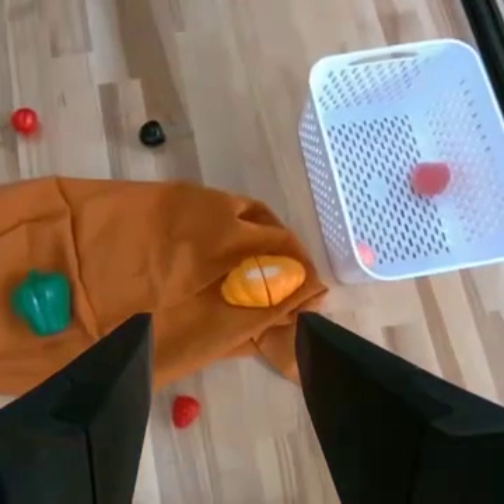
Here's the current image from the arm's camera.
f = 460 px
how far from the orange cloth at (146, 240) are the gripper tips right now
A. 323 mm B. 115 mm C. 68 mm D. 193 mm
A. 323 mm

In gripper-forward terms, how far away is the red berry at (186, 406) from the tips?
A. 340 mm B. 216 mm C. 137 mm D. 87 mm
B. 216 mm

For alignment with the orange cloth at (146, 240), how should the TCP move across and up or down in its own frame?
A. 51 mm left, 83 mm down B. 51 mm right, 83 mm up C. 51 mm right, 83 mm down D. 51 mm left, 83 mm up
A. 51 mm left, 83 mm down

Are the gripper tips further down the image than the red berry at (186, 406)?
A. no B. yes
A. no

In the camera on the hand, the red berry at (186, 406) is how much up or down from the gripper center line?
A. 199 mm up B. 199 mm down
B. 199 mm down

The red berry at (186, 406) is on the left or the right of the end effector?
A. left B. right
A. left

